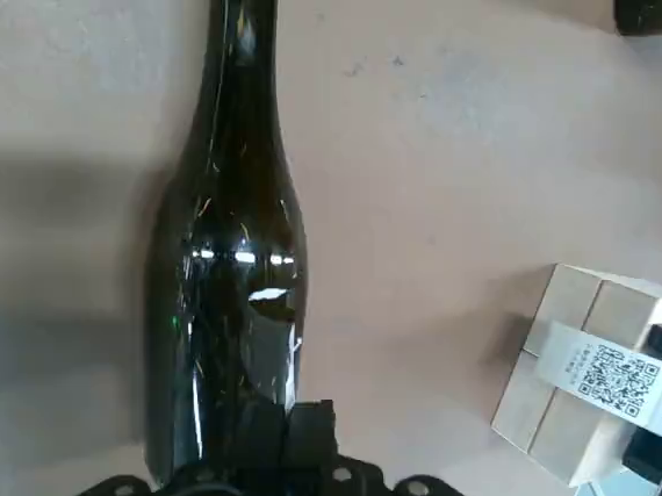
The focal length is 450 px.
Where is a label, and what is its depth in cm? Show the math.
Pixel: (630, 383)
Opposite edges: (607, 410), (631, 349)
Span in pixels = √((631 − 607)² + (410 − 349)²) = 66 px
Real span ≈ 5.1 cm
Distance from the camera = focal length × real span / span in pixels = 450 × 5.1 / 66 = 34.8 cm
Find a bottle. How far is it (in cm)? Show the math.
Pixel: (224, 308)
Opposite edges: (150, 242), (304, 242)
Span in pixels = 304 − 150 = 154 px
Real span ≈ 7.5 cm
Distance from the camera = focal length × real span / span in pixels = 450 × 7.5 / 154 = 21.9 cm
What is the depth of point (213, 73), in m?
0.205
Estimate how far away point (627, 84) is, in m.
0.415
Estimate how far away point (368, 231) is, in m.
0.328
